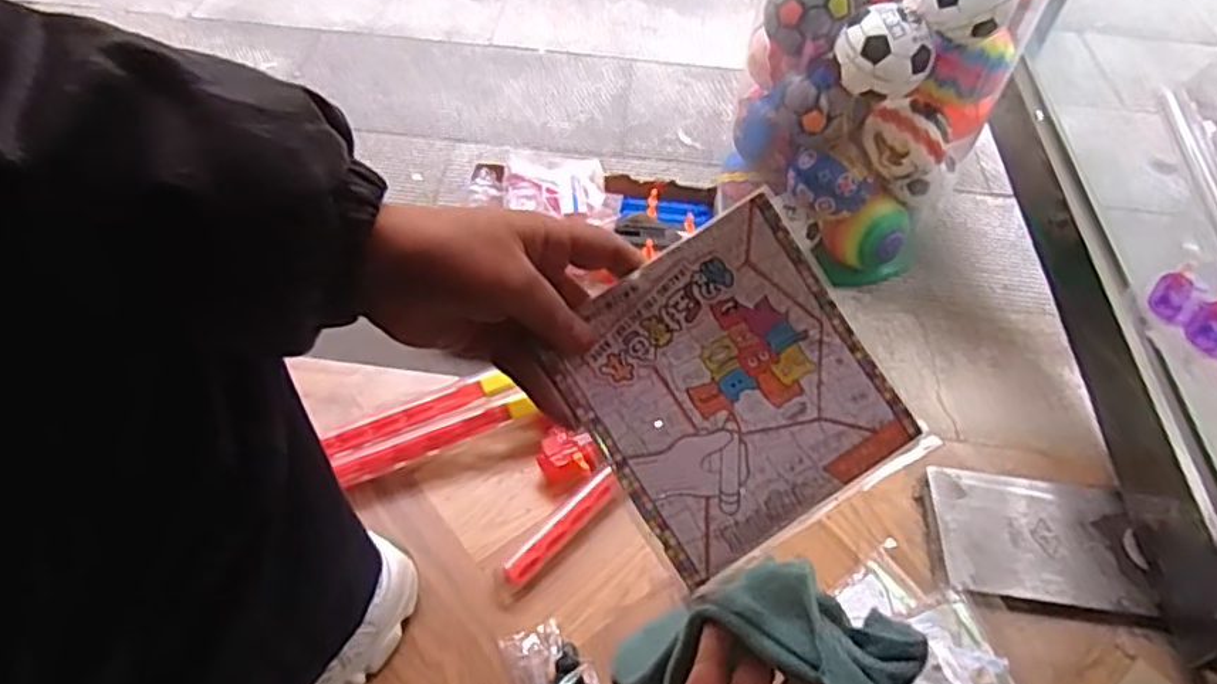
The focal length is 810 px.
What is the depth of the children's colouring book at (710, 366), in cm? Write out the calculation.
Edges: (643, 266), (811, 518)
True size ≈ 14.9 cm
Apparent size = √((811 − 643)² + (518 − 266)²) = 303 px
Distance from the camera = focal length × true size / apparent size = 810 × 14.9 / 303 = 39.8 cm
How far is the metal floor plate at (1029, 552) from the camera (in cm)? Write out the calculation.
Edges: (927, 469), (1157, 617)
True size ≈ 27.0 cm
Apparent size = √((1157 − 927)² + (617 − 469)²) = 274 px
Distance from the camera = focal length × true size / apparent size = 810 × 27.0 / 274 = 79.8 cm
